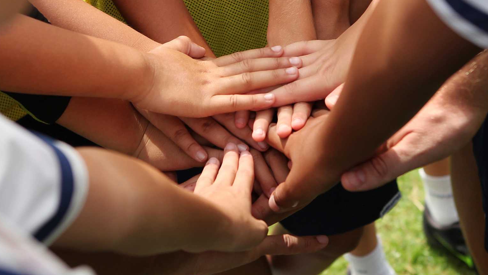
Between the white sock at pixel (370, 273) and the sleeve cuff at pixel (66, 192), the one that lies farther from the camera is the white sock.
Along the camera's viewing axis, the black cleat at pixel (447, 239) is 173 centimetres out.
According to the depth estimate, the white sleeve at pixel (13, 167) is 88 centimetres from the camera.
